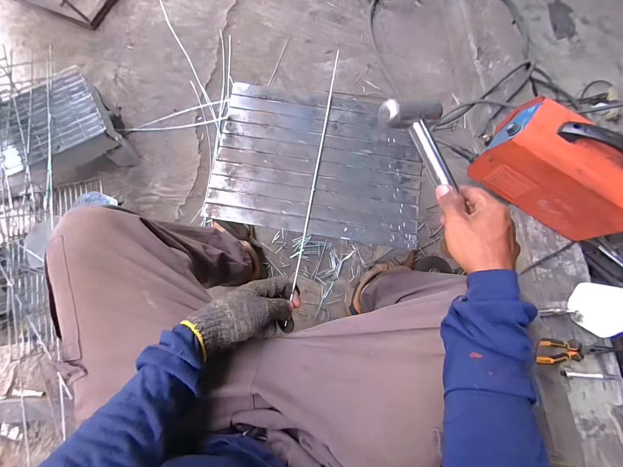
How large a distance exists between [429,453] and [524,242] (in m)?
0.655

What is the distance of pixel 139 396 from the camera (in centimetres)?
28.4

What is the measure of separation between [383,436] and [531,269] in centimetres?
64.7

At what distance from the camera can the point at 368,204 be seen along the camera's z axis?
0.478m

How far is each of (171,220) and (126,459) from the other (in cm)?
70.9

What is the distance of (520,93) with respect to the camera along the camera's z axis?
2.744 ft

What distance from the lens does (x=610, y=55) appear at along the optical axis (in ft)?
4.051

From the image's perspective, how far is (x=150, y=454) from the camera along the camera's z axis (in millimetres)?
272

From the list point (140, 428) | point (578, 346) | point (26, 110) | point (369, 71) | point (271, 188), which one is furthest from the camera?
point (369, 71)

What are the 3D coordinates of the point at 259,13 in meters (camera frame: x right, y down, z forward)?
(-0.185, -0.791, 1.047)

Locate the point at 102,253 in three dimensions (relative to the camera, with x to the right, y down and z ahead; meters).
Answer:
(-0.273, 0.026, 0.382)

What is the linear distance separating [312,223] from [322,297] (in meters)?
0.404

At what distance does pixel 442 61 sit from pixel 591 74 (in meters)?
0.822

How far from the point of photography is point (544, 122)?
0.593 meters

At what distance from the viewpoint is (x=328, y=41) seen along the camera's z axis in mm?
1007

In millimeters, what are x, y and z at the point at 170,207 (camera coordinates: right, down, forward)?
(-425, -78, 878)

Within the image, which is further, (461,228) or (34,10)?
(34,10)

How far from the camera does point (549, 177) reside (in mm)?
639

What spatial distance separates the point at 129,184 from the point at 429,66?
1.051 meters

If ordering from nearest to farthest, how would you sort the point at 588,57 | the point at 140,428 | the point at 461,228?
the point at 140,428
the point at 461,228
the point at 588,57

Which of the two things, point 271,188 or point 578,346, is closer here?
point 271,188

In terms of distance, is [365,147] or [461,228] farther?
[365,147]

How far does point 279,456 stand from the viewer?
35.7 centimetres
